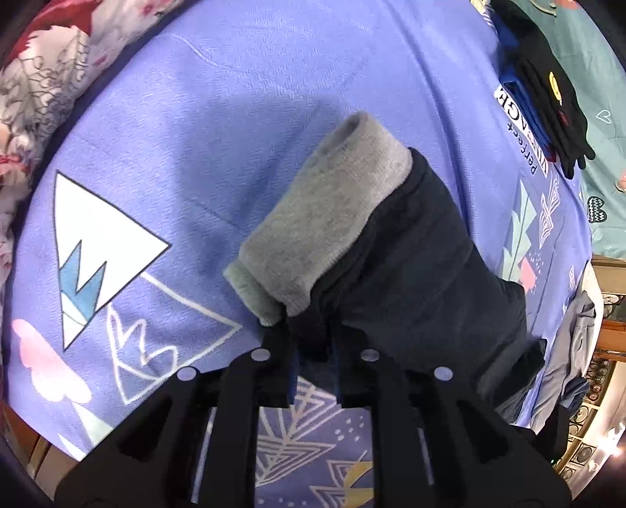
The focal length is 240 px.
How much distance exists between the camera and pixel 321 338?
0.336ft

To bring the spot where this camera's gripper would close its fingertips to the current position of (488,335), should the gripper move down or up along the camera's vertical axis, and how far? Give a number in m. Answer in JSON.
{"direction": "down", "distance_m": 0.053}

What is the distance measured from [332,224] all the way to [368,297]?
57 millimetres

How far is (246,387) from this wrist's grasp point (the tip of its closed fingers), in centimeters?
6.8

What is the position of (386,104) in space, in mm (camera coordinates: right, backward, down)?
(53, -142, -104)

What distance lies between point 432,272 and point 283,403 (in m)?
0.132

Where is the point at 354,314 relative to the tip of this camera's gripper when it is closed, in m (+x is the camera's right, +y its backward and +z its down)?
(0.025, -0.007, 0.003)

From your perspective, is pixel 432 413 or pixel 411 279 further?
pixel 411 279

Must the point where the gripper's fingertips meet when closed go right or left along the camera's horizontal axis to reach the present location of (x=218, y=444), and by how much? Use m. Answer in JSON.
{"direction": "left", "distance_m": 0.024}

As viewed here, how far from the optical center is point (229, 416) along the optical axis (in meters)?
0.054

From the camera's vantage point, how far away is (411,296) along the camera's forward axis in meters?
0.150

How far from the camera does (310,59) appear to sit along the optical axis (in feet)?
0.393

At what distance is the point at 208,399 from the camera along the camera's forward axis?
2.80 inches

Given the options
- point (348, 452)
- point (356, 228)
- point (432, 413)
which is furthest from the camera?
point (348, 452)

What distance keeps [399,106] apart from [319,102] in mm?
65

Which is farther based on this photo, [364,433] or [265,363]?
[364,433]

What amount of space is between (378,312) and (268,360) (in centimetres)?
8.6

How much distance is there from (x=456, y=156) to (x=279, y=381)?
210 millimetres

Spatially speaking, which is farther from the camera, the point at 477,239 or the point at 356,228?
the point at 477,239

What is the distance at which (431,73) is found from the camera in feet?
0.474

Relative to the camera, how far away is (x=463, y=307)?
6.76 inches

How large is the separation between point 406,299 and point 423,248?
0.036 m

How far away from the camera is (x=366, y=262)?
0.431 feet

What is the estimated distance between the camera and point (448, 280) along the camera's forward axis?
0.162 metres

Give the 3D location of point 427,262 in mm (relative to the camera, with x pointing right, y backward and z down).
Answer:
(79, -151, 8)

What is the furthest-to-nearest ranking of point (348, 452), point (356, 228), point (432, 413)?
1. point (348, 452)
2. point (356, 228)
3. point (432, 413)

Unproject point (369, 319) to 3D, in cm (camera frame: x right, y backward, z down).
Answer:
(3.6, -14.4, 4.3)
